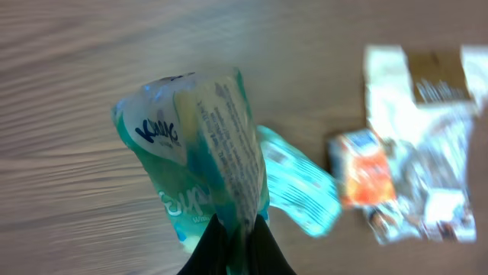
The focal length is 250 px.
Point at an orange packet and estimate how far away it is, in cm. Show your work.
Position in the image: (361, 174)
Opposite edges: (352, 133), (368, 205)
Span in the image = √((368 - 352)² + (205 - 133)²) = 74 px
Real span ≈ 7.5 cm
Depth = focal length · real span / span in the image = 250 · 7.5 / 74 = 25.3 cm
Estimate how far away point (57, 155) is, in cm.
25.5
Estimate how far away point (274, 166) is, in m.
0.263
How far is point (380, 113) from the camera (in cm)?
27.8
